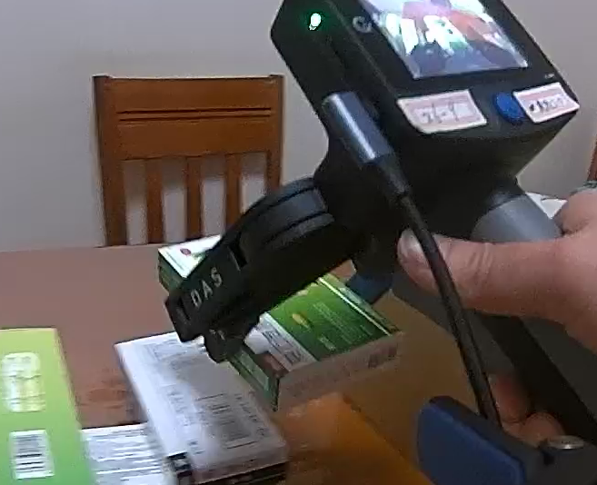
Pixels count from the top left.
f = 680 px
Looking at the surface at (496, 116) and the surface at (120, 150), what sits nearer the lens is the surface at (496, 116).
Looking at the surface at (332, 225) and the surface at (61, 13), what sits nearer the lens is the surface at (332, 225).
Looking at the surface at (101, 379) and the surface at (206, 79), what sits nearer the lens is the surface at (101, 379).
